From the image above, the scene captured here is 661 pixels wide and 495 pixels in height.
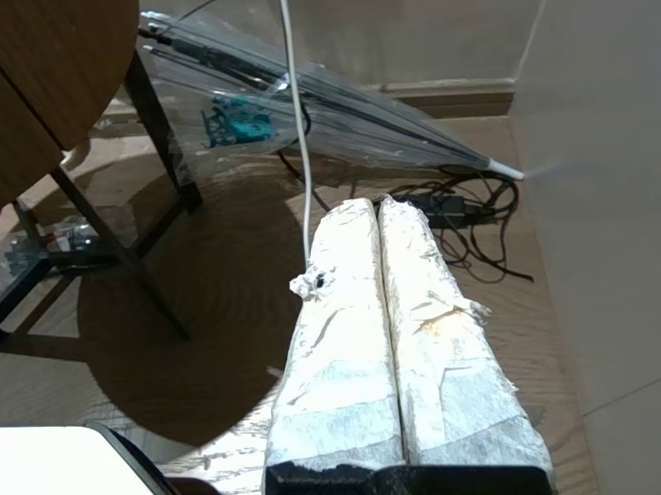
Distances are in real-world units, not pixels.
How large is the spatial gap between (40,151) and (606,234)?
505 millimetres

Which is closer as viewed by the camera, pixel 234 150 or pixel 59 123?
pixel 59 123

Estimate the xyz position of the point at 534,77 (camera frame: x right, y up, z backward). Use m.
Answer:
(0.280, 0.235, -0.719)

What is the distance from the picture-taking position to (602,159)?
1.680 feet

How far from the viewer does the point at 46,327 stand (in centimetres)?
79.9

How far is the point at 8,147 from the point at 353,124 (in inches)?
20.14

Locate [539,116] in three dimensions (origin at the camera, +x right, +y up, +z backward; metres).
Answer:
(0.282, 0.178, -0.707)

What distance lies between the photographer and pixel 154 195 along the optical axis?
0.90 meters

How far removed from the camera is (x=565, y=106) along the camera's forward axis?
1.977 feet

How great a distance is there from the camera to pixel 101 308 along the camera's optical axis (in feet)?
2.66

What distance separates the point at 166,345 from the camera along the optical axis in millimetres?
777

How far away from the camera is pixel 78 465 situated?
0.45 metres

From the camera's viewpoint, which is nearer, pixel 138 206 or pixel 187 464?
pixel 187 464

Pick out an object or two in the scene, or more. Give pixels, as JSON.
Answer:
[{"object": "clear umbrella", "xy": [312, 108]}]

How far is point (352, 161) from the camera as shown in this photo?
819 millimetres

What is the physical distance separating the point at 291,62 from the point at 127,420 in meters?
0.55

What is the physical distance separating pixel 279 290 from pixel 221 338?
115 mm

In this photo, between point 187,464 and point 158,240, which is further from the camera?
point 158,240
